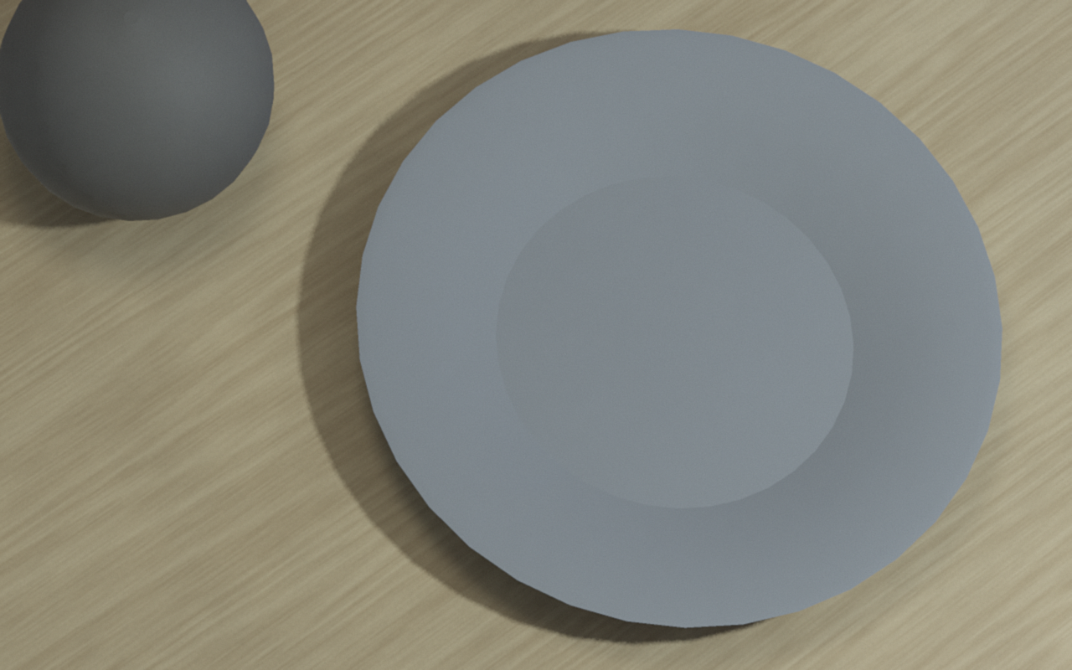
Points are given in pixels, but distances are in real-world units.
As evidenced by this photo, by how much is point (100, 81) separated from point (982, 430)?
226 millimetres

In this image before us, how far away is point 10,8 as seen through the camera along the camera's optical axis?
895 millimetres

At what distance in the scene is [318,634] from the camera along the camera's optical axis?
0.837 metres

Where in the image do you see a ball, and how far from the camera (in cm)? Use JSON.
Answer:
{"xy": [136, 100], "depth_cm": 82.0}

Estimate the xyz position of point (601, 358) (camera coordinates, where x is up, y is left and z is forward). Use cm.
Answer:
(-0.6, -1.6, 86.5)

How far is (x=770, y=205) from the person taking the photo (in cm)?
88.4

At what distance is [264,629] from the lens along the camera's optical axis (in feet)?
2.744

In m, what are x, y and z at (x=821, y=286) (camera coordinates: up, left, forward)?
(0.012, -0.071, 0.877)

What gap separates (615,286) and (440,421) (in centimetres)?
6.0

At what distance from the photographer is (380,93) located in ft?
2.931

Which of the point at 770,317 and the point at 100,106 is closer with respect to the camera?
the point at 100,106

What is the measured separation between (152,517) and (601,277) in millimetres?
126

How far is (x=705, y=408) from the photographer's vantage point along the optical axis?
86.2 centimetres

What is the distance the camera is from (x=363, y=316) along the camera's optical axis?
85.0 cm

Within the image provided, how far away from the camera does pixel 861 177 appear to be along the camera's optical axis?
880 millimetres
